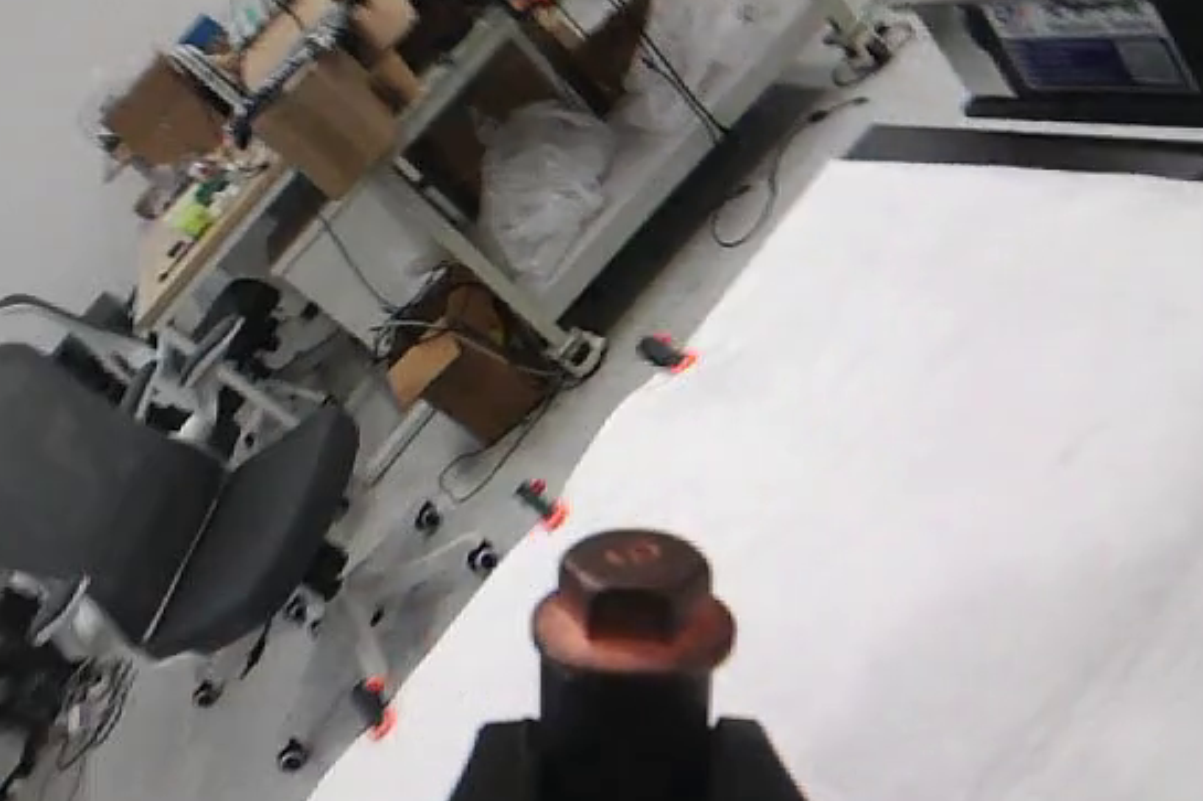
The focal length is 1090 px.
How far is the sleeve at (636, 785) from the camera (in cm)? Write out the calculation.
True span ≈ 1.6 cm
Endpoints: (534, 782), (706, 788)
Apparent span = sqrt((706 - 534)^2 + (788 - 782)^2) = 172 px
Depth = focal length * true span / apparent span = 1090 * 1.6 / 172 = 10.1 cm
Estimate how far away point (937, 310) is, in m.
0.549
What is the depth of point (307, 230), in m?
2.771
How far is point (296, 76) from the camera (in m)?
2.085
